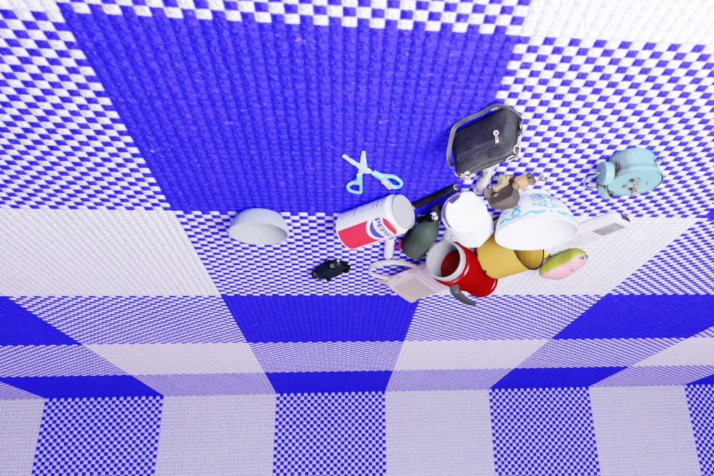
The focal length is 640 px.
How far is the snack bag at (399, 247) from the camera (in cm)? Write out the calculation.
Edges: (395, 243), (475, 250)
Real span ≈ 16.7 cm
Span in the image = √((475 − 395)² + (250 − 243)²) = 80 px
Depth = focal length × real span ÷ span in the image = 640 × 16.7 ÷ 80 = 133.6 cm
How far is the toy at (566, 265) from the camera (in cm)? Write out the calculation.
Edges: (540, 275), (586, 253)
Real span ≈ 11.1 cm
Span in the image = √((586 − 540)² + (275 − 253)²) = 51 px
Depth = focal length × real span ÷ span in the image = 640 × 11.1 ÷ 51 = 139.3 cm
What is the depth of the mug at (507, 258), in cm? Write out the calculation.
Edges: (476, 249), (538, 268)
Real span ≈ 12.6 cm
Span in the image = √((538 − 476)² + (268 − 249)²) = 65 px
Depth = focal length × real span ÷ span in the image = 640 × 12.6 ÷ 65 = 124.1 cm
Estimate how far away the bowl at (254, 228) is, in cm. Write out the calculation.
Edges: (228, 228), (288, 228)
Real span ≈ 10.9 cm
Span in the image = 288 − 228 = 60 px
Depth = focal length × real span ÷ span in the image = 640 × 10.9 ÷ 60 = 116.3 cm
